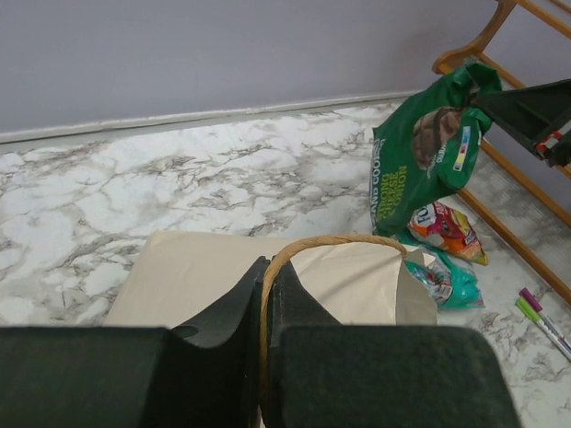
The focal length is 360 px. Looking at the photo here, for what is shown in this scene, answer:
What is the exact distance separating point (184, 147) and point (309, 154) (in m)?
0.227

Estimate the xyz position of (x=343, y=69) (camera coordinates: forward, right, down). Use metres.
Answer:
(0.745, 0.119, -0.298)

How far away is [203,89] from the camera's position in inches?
25.58

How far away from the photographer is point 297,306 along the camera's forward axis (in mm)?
90

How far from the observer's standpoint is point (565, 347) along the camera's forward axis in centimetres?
55.4

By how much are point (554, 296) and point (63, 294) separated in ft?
2.512

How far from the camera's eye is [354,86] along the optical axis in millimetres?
796

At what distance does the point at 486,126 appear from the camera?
361mm

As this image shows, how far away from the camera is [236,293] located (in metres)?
0.102

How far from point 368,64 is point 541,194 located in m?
0.445

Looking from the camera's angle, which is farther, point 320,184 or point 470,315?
point 320,184

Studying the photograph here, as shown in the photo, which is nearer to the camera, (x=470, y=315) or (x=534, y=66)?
(x=470, y=315)

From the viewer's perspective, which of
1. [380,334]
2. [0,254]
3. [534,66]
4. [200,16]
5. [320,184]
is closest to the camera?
[380,334]

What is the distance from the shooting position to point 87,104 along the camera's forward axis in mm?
583

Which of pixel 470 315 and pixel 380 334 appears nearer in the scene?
pixel 380 334

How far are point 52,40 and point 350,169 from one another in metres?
0.503

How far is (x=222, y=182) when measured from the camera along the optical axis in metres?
0.600

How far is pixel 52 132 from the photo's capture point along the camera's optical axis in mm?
582

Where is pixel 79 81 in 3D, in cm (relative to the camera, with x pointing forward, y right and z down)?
(54.8, -31.2, -20.1)

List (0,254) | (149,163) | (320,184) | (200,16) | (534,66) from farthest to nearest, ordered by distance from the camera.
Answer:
(534,66) > (320,184) > (149,163) > (200,16) > (0,254)

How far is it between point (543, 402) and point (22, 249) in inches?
29.31

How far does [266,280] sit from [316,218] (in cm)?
49.0

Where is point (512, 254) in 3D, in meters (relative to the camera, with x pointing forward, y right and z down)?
(0.650, 0.415, 0.074)
